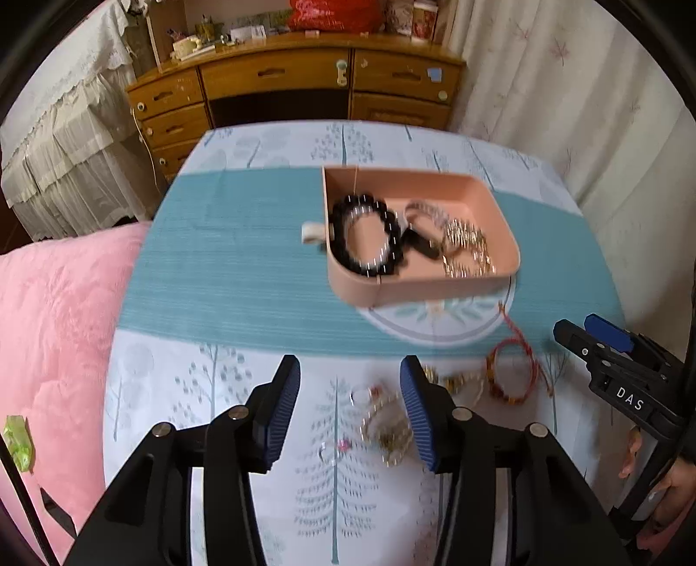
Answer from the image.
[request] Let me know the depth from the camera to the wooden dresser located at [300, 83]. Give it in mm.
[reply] 641 millimeters
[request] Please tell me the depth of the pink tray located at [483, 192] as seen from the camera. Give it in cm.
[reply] 25.3 centimeters
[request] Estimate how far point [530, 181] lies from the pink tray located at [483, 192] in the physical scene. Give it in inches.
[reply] 7.7 inches
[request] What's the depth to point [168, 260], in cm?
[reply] 24.6 centimeters
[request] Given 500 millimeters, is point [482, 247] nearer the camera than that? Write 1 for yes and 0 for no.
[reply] 1
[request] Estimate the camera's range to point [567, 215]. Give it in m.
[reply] 0.314 meters
